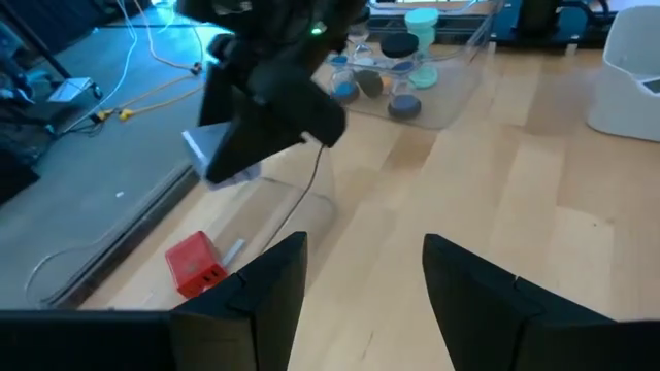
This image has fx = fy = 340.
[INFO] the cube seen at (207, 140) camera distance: 10.9 inches
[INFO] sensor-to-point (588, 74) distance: 17.7 inches
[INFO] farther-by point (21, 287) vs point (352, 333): 55.1 inches
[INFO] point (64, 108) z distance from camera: 113.6 inches
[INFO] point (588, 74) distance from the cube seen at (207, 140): 19.5 inches
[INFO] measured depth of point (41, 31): 146.8 inches
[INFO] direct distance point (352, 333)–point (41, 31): 202.0 inches
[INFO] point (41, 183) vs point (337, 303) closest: Point (337, 303)
